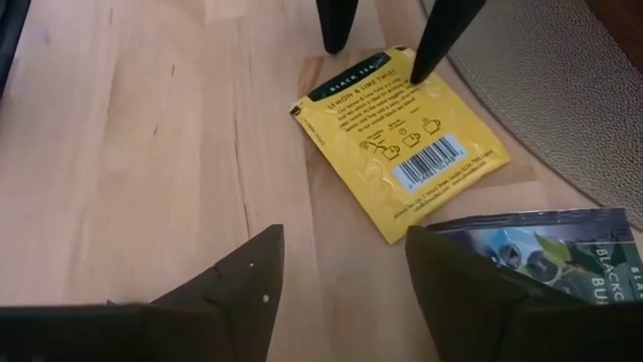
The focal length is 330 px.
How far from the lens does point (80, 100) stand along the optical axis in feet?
0.536

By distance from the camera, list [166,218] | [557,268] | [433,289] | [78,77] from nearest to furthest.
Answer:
1. [433,289]
2. [557,268]
3. [166,218]
4. [78,77]

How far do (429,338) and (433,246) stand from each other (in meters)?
0.045

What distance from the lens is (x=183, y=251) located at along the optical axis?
0.130 metres

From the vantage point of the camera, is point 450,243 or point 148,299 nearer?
point 450,243

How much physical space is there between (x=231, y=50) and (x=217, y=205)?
0.084 meters

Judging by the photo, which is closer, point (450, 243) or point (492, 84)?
point (450, 243)

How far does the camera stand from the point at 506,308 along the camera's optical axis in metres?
0.061

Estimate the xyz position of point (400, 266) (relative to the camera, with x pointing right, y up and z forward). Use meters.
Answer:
(0.031, -0.031, 0.123)

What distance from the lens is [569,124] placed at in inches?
5.54

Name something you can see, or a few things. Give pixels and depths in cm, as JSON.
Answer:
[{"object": "dark sachet", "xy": [548, 255], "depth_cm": 11.7}]

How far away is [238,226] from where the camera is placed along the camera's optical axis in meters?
0.133

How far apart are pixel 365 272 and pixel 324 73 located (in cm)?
9.5

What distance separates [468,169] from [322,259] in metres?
0.069

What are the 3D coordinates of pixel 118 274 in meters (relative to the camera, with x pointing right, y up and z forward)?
(-0.080, -0.036, 0.129)

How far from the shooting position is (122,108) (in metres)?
0.159

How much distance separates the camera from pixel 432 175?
0.430 feet

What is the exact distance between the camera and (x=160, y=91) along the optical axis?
6.38 inches
